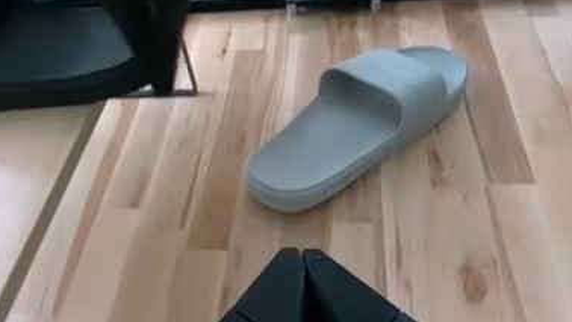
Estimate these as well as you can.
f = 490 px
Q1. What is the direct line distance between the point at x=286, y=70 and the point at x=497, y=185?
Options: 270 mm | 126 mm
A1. 270 mm

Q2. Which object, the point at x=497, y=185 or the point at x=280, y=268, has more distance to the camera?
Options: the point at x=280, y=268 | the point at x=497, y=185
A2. the point at x=497, y=185

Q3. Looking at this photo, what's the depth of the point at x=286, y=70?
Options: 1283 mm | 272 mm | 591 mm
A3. 591 mm

